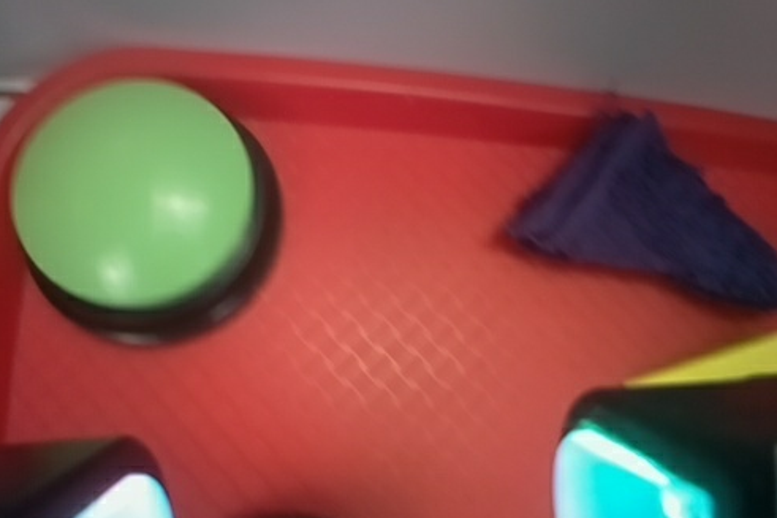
<question>which direction does the green button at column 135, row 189 need to be dragged to reach the dark purple cloth at column 627, row 205, right or left?
1: left
2: right</question>
<answer>2</answer>
<question>Is the green button thinner than 140 mm in width?
1: Yes
2: No</question>
<answer>1</answer>
